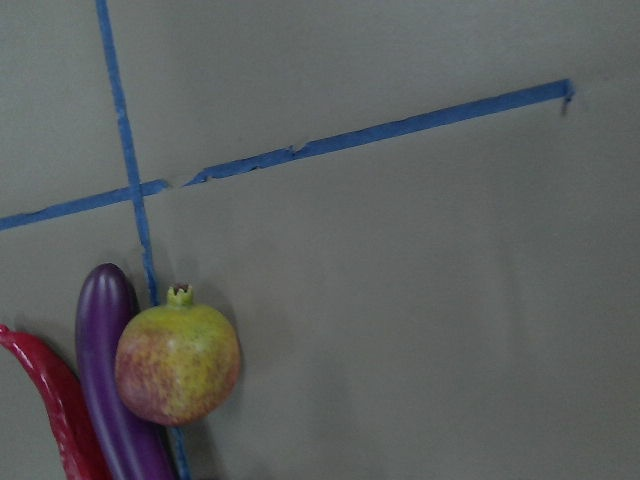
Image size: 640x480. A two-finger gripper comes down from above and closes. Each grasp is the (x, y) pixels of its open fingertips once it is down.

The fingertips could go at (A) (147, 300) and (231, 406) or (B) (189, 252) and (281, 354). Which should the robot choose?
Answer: A

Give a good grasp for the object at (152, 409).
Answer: [[152, 297], [211, 423]]

